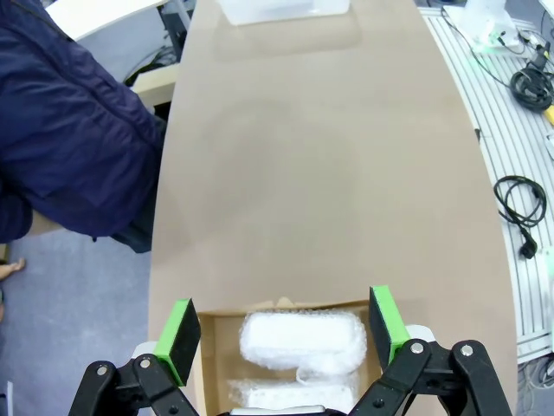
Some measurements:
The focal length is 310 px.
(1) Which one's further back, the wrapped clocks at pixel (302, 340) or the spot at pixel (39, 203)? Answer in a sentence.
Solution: Of the wrapped clocks at pixel (302, 340) and the spot at pixel (39, 203), the one sitting further away is the spot at pixel (39, 203).
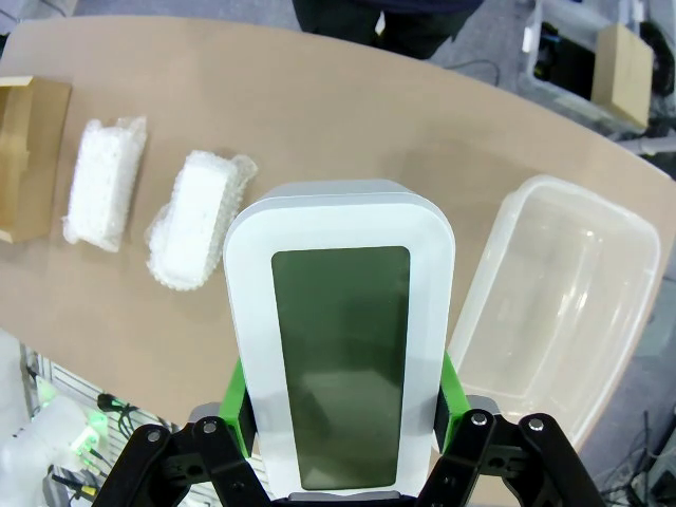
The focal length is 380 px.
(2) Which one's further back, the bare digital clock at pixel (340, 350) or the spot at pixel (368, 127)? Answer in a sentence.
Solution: Of the bare digital clock at pixel (340, 350) and the spot at pixel (368, 127), the one sitting further away is the spot at pixel (368, 127).
